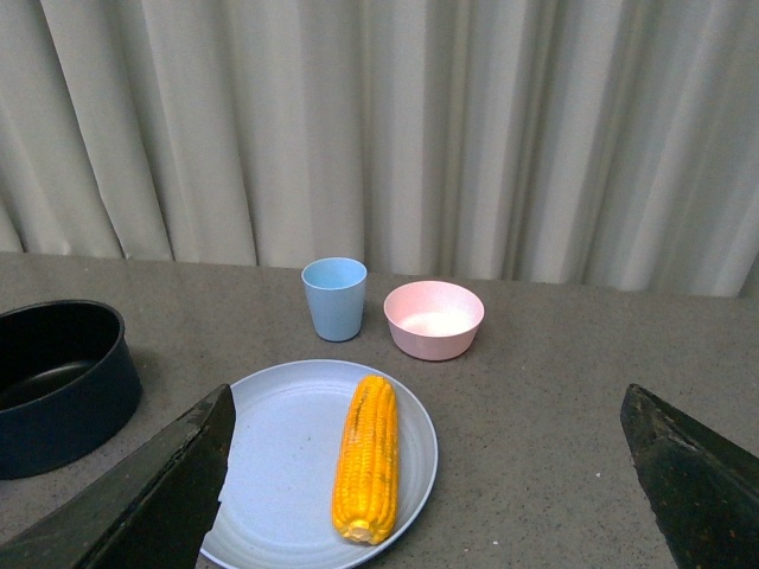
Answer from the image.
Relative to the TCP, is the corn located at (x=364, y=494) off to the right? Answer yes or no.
No.
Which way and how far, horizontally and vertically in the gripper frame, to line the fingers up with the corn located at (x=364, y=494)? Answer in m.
To center the corn located at (x=364, y=494) on the tool axis, the gripper moves 0.020 meters left and 0.229 meters down.
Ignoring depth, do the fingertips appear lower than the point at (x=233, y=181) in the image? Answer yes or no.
Yes.
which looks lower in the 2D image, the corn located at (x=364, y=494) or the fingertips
In the 2D image, the corn located at (x=364, y=494) appears lower than the fingertips.
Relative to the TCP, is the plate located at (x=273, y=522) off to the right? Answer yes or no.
No.
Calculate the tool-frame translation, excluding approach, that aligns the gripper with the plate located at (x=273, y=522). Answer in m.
It's 0.092 meters left and 0.270 meters down in the gripper's frame.
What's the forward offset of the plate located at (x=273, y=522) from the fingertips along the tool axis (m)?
Roughly 0.150 meters.
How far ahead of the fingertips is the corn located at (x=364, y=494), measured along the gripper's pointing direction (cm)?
The corn located at (x=364, y=494) is 14.4 centimeters ahead.
